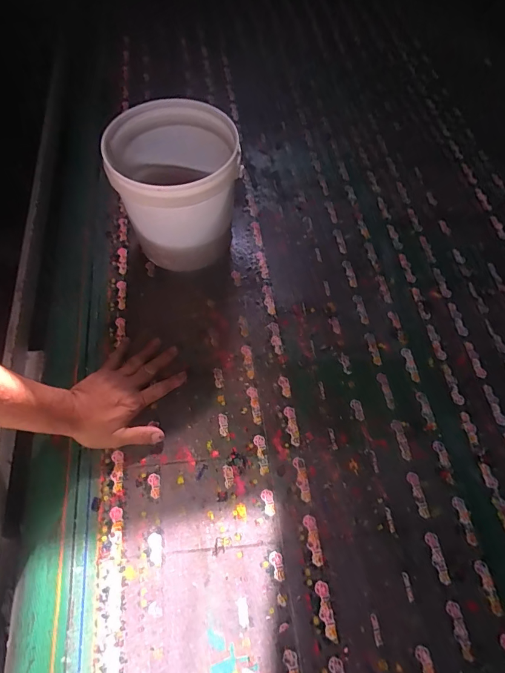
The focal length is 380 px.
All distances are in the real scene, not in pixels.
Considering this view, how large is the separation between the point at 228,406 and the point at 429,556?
328mm

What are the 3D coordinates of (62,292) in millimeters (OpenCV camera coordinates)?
(-337, -73, 664)

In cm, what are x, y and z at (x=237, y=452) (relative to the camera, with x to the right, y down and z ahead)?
(-2.4, 16.9, 52.8)

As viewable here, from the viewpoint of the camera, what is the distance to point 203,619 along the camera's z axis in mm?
420

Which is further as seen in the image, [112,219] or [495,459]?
[112,219]

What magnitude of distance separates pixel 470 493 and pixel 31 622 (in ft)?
1.91

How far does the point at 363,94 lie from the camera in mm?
983

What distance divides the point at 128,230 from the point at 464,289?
0.63 metres

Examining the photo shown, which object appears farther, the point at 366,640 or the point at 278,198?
the point at 278,198

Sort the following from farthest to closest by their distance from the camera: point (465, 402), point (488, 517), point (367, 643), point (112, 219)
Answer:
point (112, 219), point (465, 402), point (488, 517), point (367, 643)

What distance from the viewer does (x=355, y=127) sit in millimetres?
938

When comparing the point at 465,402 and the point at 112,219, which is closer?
the point at 465,402

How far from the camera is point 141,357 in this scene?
579mm

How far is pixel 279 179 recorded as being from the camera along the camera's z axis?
2.744 feet

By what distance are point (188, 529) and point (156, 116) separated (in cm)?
63.2

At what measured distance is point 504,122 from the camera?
982mm

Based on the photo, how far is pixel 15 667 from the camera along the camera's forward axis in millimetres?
391

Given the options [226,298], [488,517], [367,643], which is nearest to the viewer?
[367,643]

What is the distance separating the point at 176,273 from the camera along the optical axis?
0.70 metres

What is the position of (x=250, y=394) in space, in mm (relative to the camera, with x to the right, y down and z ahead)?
(-4, 93, 574)

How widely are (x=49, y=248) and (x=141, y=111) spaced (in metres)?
0.29

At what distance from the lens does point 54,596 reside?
0.43 meters

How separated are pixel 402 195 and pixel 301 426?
0.55 m
